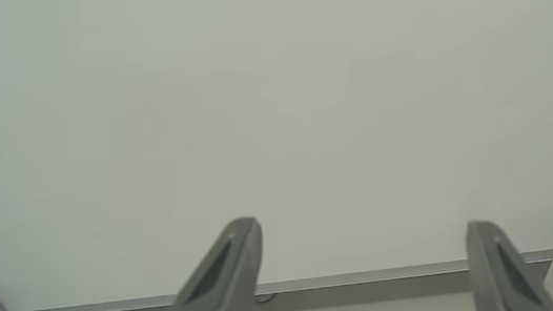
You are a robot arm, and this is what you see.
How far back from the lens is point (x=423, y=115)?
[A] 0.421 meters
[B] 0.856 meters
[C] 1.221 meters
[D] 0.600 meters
D
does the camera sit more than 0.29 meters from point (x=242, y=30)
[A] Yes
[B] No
A
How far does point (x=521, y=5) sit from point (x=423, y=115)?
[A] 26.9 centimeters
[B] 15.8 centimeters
B
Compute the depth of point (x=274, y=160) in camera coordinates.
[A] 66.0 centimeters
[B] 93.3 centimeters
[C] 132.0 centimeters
A
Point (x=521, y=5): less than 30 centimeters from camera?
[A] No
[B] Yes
A
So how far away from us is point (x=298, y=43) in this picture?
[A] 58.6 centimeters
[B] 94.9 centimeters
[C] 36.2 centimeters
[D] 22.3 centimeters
A
